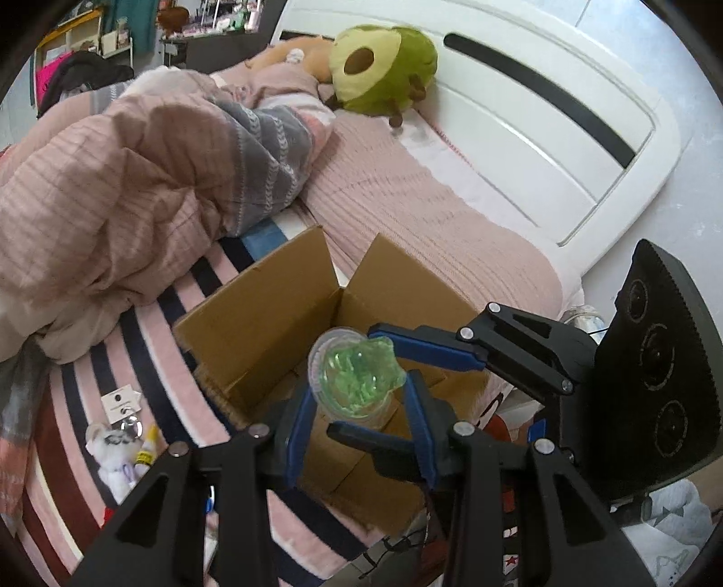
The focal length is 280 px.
> What is the distance between the camera and point column 388, row 137?
509 mm.
> Which has the lower depth value, point column 362, row 180 or point column 294, row 112?
Point column 294, row 112.
> Which has the larger distance to the camera, point column 159, row 273 or point column 396, row 489?
Point column 159, row 273.
> Can you tell if point column 206, row 191 is closer to the camera than point column 171, row 397?
No.
